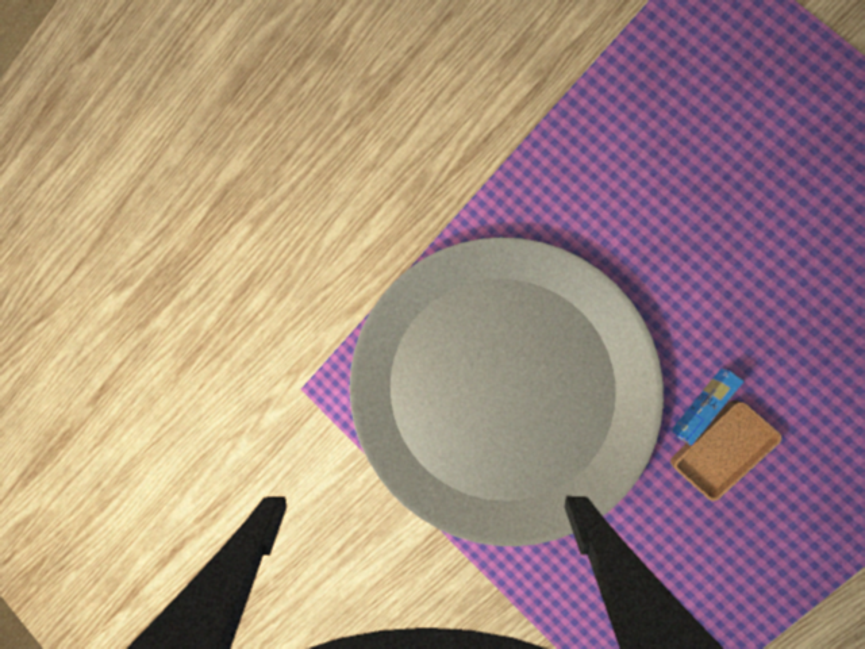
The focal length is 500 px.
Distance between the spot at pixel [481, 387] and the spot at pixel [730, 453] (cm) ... 21 cm
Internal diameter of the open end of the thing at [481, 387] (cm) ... 27 cm
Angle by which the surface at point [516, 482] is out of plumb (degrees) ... 90°
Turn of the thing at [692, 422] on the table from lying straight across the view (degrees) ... 55°
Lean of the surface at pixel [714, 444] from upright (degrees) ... 90°
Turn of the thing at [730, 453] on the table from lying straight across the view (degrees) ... 48°
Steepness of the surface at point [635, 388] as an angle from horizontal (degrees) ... 24°
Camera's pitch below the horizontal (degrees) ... 80°
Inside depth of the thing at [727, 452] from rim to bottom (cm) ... 1 cm
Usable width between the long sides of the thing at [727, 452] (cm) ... 4 cm
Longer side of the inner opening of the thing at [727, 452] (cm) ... 7 cm
